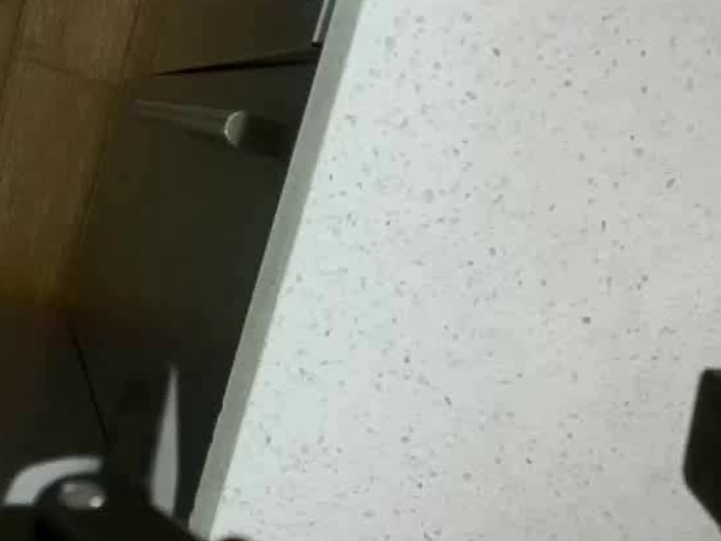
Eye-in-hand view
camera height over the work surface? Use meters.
Approximately 0.350 meters
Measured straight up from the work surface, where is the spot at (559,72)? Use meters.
Approximately 0.000 meters
